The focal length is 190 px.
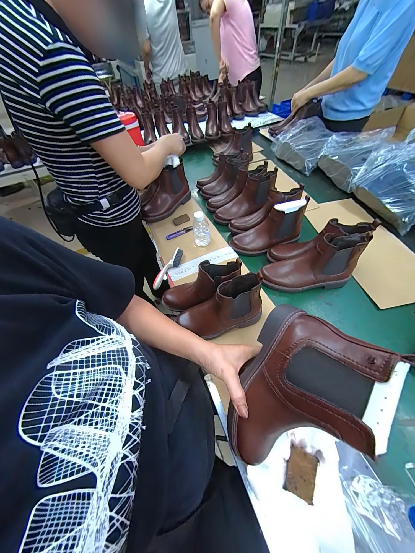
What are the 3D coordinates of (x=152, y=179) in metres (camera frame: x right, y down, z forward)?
(-0.174, -0.306, 0.602)

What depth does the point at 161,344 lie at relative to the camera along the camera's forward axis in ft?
1.179

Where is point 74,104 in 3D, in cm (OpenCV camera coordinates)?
(-29.2, -37.6, 41.9)

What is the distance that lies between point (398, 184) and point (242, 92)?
134.5cm

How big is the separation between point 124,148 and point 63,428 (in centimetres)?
58.9

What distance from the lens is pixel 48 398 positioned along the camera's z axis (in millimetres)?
164

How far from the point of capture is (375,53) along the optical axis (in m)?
0.867

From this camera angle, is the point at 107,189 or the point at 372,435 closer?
the point at 372,435

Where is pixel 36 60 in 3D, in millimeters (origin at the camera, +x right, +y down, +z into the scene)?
(-336, -426, 378)

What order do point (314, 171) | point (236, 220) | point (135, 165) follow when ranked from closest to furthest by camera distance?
1. point (135, 165)
2. point (236, 220)
3. point (314, 171)

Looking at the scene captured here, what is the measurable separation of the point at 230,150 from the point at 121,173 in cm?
79.0

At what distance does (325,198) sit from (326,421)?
0.993 meters

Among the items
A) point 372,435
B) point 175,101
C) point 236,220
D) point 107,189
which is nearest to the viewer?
point 372,435

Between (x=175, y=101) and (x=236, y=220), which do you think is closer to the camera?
(x=236, y=220)

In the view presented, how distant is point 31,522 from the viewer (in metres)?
0.129

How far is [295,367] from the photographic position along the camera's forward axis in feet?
0.884

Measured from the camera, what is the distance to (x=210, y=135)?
4.082ft

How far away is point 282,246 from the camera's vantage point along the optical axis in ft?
2.235

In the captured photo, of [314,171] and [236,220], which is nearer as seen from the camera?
[236,220]

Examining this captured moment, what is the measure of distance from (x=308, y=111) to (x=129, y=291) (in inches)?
58.85

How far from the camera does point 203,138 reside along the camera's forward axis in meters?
1.234

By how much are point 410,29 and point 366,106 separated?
0.258m

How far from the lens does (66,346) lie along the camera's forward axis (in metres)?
0.187
